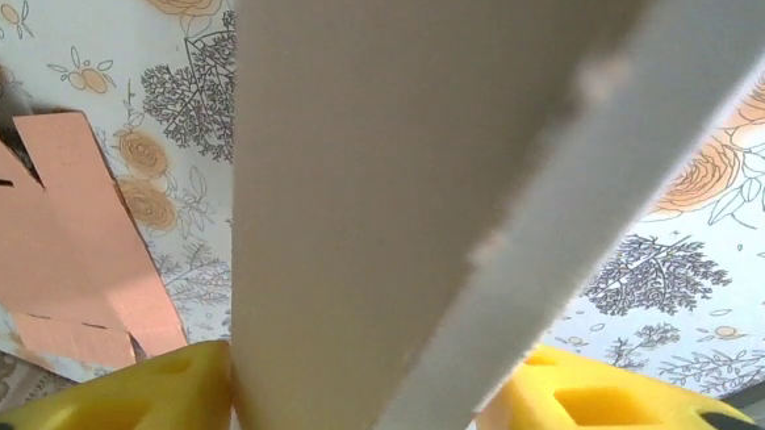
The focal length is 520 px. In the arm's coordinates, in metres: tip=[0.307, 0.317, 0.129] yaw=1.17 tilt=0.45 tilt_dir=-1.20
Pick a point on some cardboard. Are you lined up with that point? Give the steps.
Cardboard: pixel (42, 233)
Spot straight below the gripper: (458, 50)
Error right in the picture: about -0.223 m
Error up in the picture: about -0.143 m
Picture right, in the arm's axes = (cos(yaw), sin(yaw)) = (cos(1.17), sin(1.17)) = (0.390, 0.921)
Picture up, in the arm's axes = (-sin(yaw), cos(yaw)) = (-0.921, 0.390)
Move = error right * picture right + error up * picture up = -0.223 * (0.390, 0.921) + (-0.143) * (-0.921, 0.390) = (0.045, -0.261) m
Goal = tip + move = (0.307, 0.317) + (0.045, -0.261) = (0.352, 0.056) m
Distance to move = sqrt(0.045^2 + (-0.261)^2) = 0.265 m
Lined up (within 0.02 m)? 0.265 >= 0.02, so no
